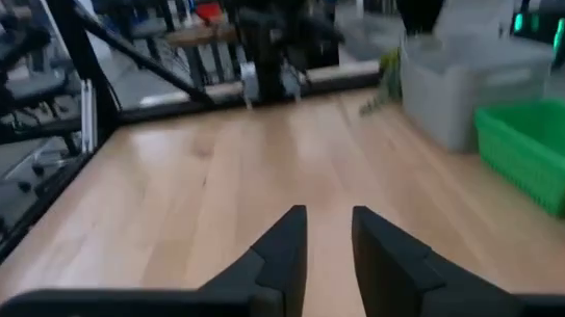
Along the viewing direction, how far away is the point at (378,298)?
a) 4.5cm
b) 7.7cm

b

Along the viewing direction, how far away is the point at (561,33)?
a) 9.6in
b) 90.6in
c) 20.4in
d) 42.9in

b

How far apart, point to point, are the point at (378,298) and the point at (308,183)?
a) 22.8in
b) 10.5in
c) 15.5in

c

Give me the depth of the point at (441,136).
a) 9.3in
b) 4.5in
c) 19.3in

c

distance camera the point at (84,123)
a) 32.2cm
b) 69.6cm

b

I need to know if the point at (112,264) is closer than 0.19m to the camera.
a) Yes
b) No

b

